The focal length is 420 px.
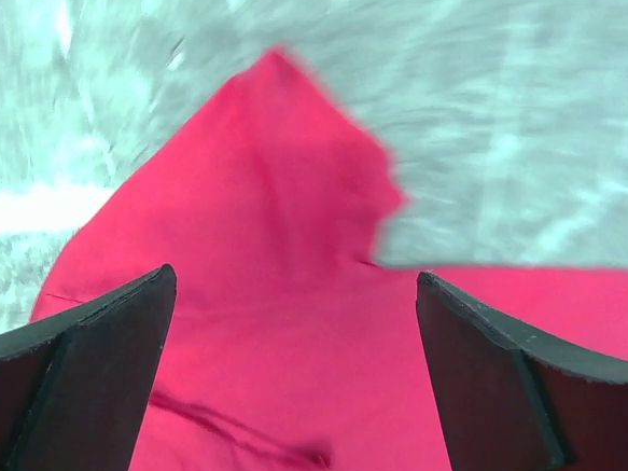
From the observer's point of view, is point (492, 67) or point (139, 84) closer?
point (139, 84)

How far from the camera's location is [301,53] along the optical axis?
0.874 feet

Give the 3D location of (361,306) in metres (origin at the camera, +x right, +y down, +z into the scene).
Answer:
(0.033, 0.049, 0.295)

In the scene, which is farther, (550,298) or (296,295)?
(550,298)

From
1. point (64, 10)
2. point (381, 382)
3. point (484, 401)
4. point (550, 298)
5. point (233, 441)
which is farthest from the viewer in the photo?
point (550, 298)

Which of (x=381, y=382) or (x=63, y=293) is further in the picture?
(x=381, y=382)

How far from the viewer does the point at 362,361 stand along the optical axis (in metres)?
0.299

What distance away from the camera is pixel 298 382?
0.935ft

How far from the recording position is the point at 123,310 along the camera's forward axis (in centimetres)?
10.9

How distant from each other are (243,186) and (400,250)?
4.70 inches

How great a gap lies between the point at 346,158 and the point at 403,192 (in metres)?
0.049

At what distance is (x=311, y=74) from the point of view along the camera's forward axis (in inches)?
10.62

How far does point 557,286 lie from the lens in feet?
1.147

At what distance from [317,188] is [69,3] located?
0.174 metres

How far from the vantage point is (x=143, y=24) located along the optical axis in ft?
0.777

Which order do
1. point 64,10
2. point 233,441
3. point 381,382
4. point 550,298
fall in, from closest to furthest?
point 64,10
point 233,441
point 381,382
point 550,298

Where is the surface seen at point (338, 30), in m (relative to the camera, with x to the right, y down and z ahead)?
(0.016, -0.134, 0.273)

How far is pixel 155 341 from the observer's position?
0.132 metres

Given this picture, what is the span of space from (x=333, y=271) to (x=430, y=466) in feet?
0.579

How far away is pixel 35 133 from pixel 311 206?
16.3 cm

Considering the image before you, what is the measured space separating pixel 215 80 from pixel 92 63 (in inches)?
2.68

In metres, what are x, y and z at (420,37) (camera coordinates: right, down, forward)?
(0.075, -0.139, 0.291)

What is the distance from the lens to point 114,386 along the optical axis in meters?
0.105
